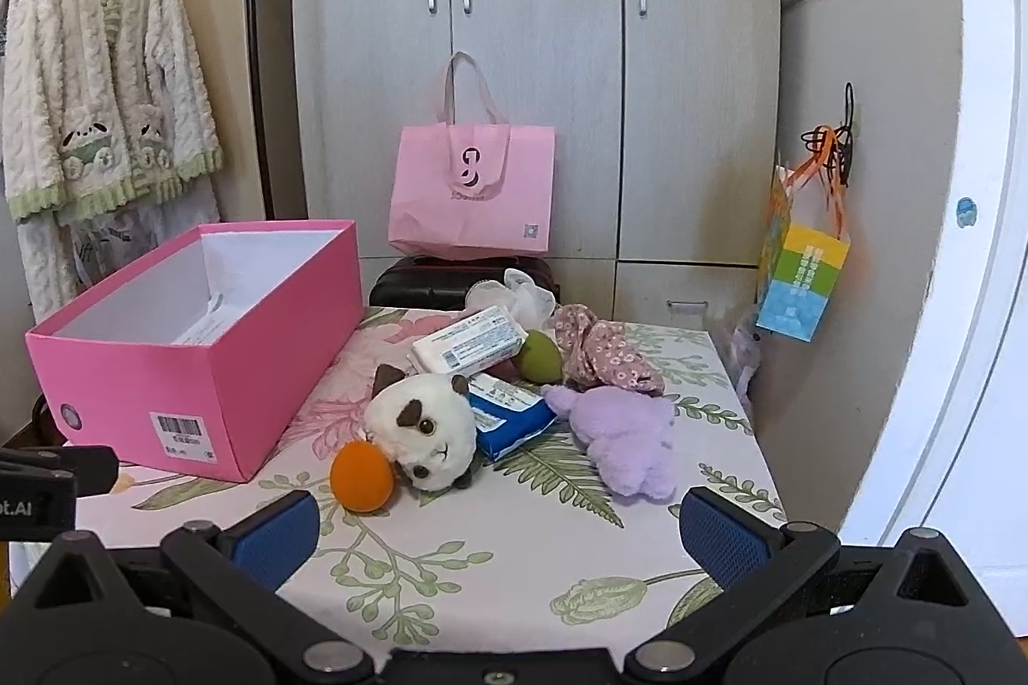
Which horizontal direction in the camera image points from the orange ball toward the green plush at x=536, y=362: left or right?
right

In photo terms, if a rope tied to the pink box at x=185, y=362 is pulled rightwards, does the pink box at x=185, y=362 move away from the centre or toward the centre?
toward the centre

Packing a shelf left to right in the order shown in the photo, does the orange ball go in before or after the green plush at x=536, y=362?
before

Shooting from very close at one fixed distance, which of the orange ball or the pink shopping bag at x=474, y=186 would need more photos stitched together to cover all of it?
the pink shopping bag

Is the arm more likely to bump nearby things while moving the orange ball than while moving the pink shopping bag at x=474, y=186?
no

